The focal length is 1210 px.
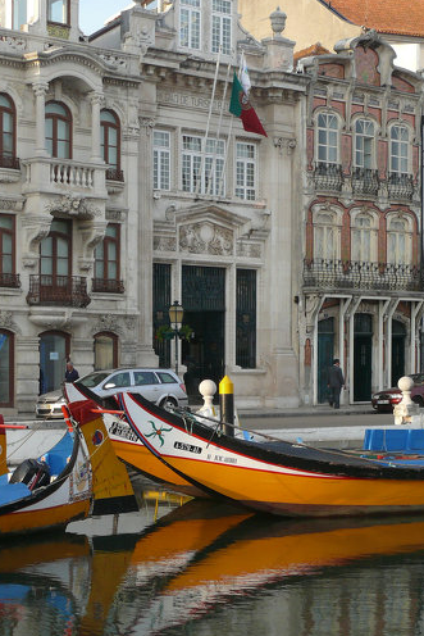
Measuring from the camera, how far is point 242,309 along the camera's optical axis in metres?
42.6

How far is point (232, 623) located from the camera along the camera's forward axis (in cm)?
1184

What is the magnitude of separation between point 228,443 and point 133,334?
2076 centimetres

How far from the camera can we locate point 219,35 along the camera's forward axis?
42180mm

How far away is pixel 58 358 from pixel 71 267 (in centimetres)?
291

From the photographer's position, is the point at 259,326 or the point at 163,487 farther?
the point at 259,326

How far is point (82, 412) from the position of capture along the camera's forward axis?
56.8 feet

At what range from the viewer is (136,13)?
39.4 meters

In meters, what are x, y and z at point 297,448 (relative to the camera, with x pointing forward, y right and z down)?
(20.02, 1.43, 2.16)

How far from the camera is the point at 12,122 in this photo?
36.8 metres

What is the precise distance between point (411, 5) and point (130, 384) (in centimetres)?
2720

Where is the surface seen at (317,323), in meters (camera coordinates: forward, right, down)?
(43.79, 3.80, 0.21)

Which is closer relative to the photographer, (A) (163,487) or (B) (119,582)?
(B) (119,582)

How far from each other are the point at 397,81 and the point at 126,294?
50.6ft

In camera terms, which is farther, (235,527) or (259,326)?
(259,326)

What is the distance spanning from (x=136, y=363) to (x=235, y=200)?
23.7 feet

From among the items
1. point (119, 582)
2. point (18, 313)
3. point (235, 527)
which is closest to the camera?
point (119, 582)

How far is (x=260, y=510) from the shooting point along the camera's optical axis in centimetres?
1877

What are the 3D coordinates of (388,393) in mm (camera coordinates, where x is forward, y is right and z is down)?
(38733, 5678, 2406)

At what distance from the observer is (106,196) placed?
3764cm

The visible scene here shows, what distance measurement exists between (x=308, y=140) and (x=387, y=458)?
82.4 feet

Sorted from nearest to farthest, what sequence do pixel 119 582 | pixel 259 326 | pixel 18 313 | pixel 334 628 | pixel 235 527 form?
pixel 334 628, pixel 119 582, pixel 235 527, pixel 18 313, pixel 259 326

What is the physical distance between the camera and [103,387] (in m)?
32.0
